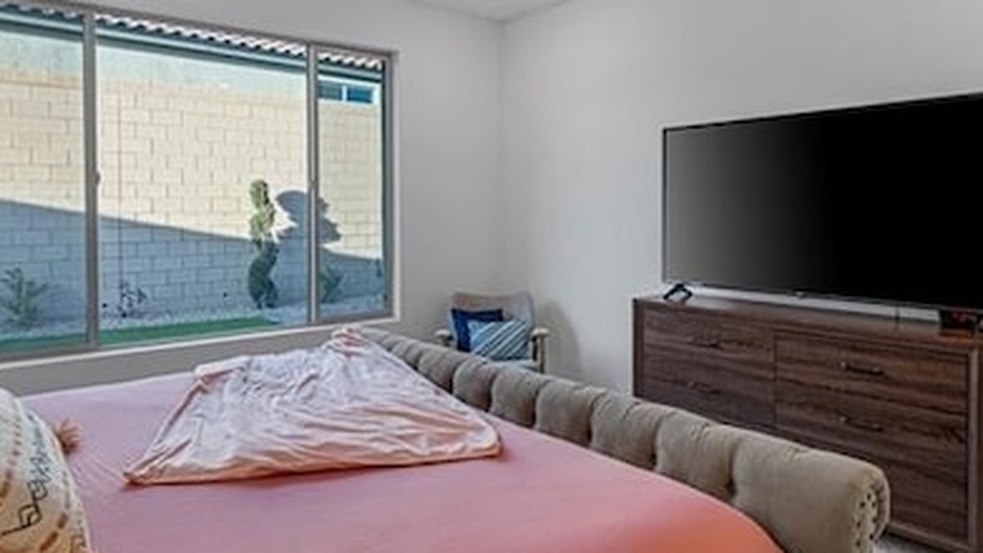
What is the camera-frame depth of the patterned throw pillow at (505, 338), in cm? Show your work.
Edges: (469, 340), (532, 340)
Actual size parallel to the image plane: about 37.2 cm
Size in pixels = 532 - 469 = 63 px
Focal length: about 690 px
Depth = focal length * actual size / size in pixels = 690 * 37.2 / 63 = 407.4 cm
